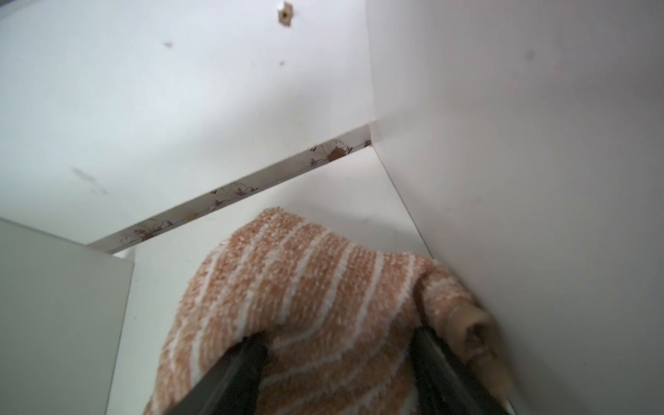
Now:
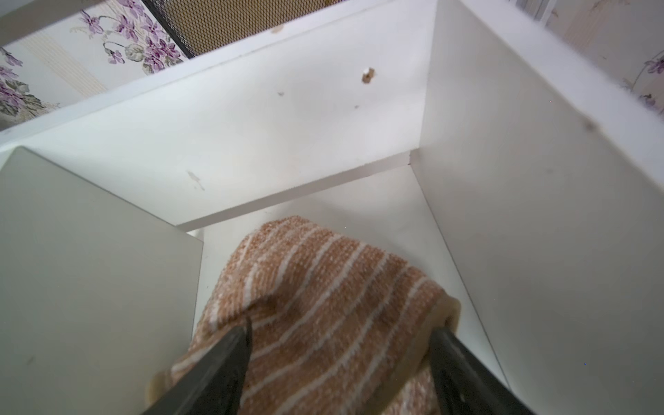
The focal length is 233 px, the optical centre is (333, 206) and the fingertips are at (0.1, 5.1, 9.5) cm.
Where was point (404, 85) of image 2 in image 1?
[334, 28]
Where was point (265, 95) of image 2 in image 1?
[147, 49]
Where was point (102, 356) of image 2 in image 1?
out of view
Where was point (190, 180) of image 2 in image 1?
[81, 180]
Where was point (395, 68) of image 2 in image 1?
[319, 5]
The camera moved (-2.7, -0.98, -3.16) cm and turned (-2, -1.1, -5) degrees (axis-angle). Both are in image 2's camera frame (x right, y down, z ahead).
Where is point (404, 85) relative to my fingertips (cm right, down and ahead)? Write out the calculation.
In image 1: (334, 28)
Lens distortion: small
With the camera's turn undone = (334, 28) rotated by (2, 1.1, 5) degrees = (355, 16)
Disparity in y = 16 - 85 = -69 px
Pixels from centre = 16 - 206 = -190 px
Depth = (focal length * move down - pixels from centre * move ahead) / disparity = (233 * (-0.98) - (-190) * (-3.16)) / (-69) = (-228.34 - 600.4) / (-69) = -828.74 / (-69) = 12.0 cm
Right of the camera: about 3.7 cm
Down from the camera: about -5.8 cm
From the fingertips = (right, down, depth) - fingertips = (3.7, -5.8, 12.0) - (0.1, 5.1, 9.5) = (3.6, -10.9, 2.5) cm
Between the fingers? no
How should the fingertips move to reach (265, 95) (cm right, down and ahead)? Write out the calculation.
In image 1: (147, 49)
Lens distortion: small
With the camera's turn undone = (147, 49) rotated by (2, 1.1, 5) degrees = (164, 24)
Disparity in x = 164 - 265 = -101 px
Pixels from centre = 164 - 333 = -169 px
Depth = (focal length * move right - pixels from centre * move ahead) / disparity = (233 * (-2.7) - (-169) * (-3.16)) / (-101) = (-629.1 - 534.04) / (-101) = -1163.14 / (-101) = 11.5 cm
Right of the camera: about -3.4 cm
Down from the camera: about -5.1 cm
From the fingertips = (right, down, depth) - fingertips = (-3.4, -5.1, 11.5) - (0.1, 5.1, 9.5) = (-3.5, -10.2, 2.0) cm
Between the fingers? no
